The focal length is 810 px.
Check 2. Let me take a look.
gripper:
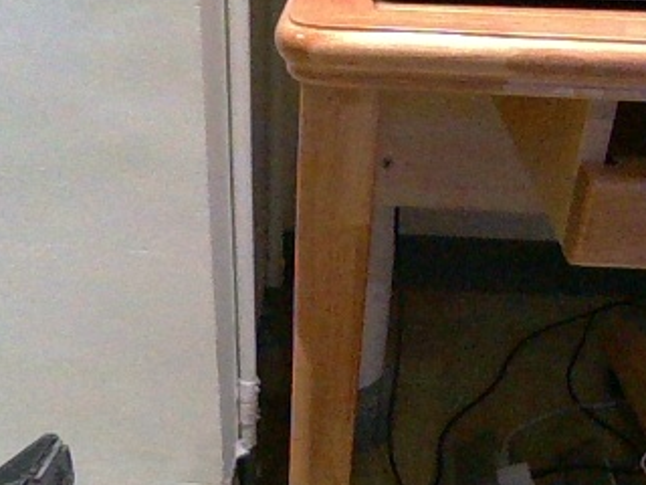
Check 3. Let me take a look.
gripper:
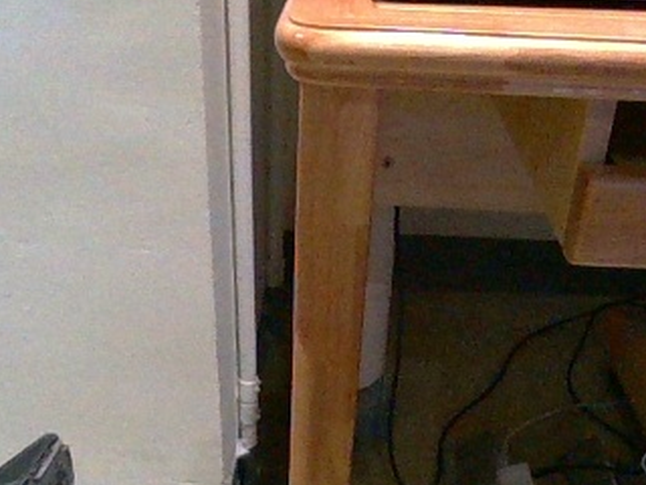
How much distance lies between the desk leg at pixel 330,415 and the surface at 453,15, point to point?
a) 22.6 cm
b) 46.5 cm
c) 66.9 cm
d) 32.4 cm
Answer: a)
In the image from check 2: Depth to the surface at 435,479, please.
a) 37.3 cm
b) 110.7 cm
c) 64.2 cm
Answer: b)
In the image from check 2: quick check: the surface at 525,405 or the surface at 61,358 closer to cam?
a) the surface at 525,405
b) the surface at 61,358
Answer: b)
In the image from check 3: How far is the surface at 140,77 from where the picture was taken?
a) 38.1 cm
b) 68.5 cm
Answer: b)
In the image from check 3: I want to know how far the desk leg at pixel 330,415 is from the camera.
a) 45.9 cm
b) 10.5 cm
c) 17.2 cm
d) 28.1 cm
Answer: a)
